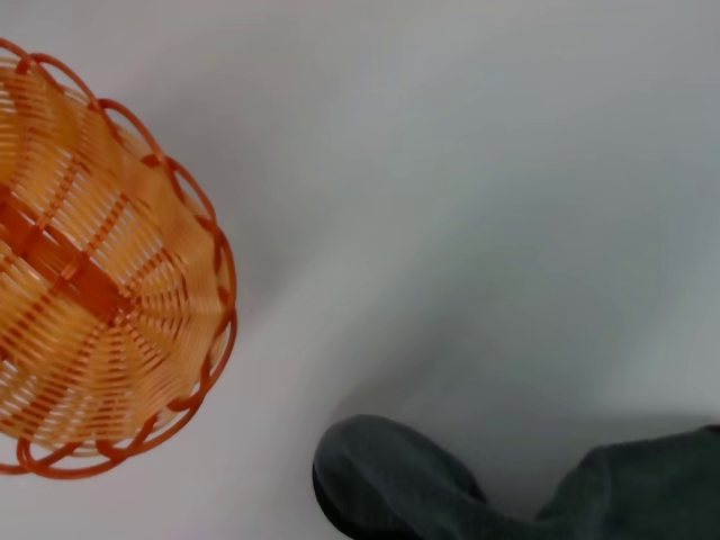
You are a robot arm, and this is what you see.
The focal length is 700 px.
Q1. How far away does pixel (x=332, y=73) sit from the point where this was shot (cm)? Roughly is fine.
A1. 37 cm

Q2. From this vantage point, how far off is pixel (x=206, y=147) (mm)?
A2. 375 mm

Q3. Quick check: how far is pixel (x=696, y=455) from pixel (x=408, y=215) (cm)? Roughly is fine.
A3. 17 cm

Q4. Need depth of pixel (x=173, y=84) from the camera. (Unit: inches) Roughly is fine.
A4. 15 in

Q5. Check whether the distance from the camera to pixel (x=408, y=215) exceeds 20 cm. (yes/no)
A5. yes

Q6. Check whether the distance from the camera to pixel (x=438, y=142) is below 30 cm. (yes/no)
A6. no

